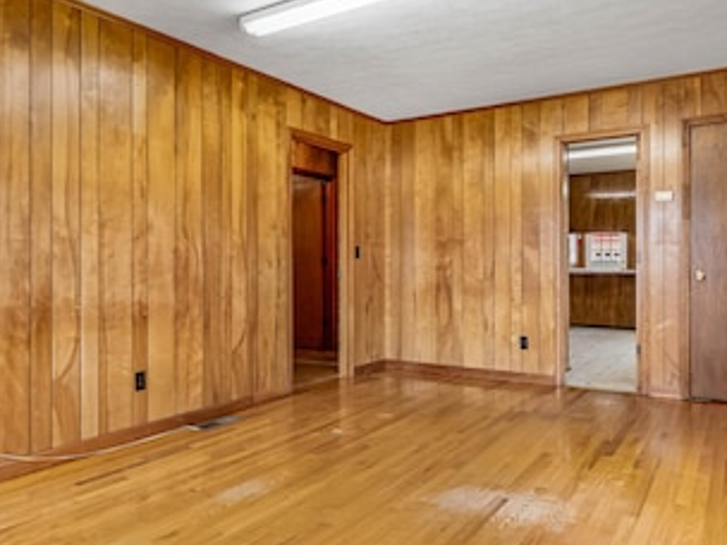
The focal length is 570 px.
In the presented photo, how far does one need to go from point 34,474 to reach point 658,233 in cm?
462

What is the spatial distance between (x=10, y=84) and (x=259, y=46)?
5.07ft

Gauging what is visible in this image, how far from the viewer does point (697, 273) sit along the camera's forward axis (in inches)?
175

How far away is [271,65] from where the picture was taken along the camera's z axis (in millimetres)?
4302

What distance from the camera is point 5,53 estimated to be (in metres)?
2.99

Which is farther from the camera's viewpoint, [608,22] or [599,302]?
[599,302]

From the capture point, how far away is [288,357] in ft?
15.9

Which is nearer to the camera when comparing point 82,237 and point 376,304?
point 82,237

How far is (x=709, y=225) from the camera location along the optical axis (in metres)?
4.38

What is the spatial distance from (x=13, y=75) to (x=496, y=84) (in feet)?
11.3

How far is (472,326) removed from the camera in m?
5.53

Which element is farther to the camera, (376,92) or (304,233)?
(304,233)

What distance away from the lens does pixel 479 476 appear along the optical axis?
2.94 metres

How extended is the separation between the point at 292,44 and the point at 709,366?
3.99m

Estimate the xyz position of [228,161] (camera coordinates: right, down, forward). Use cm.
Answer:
(-100, -85, 428)

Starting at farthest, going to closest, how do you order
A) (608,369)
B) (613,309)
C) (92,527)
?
(613,309) > (608,369) > (92,527)

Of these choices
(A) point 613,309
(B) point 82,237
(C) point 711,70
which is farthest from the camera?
(A) point 613,309

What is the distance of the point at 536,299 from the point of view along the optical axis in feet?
16.9

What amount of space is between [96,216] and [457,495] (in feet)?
8.39

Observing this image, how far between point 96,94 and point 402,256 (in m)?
3.37

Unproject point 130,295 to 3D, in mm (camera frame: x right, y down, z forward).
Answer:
(-1448, 128, 3621)

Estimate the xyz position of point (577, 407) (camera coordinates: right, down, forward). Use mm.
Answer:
(1638, 1009, 4303)

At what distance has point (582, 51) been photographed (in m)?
3.87
